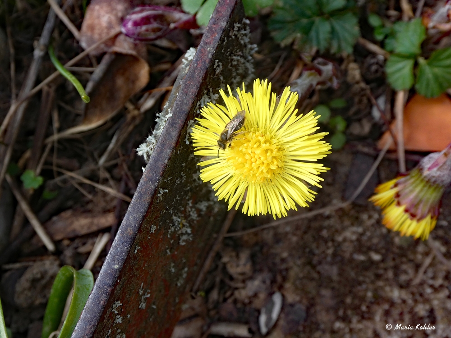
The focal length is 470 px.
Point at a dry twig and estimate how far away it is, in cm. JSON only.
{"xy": [93, 184], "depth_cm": 12.6}
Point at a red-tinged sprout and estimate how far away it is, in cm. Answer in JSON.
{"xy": [155, 22], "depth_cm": 11.3}
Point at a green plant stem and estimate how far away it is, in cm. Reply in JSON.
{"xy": [68, 75], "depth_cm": 11.1}
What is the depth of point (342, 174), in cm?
12.7
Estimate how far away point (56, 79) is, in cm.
12.7
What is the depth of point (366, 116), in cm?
12.7
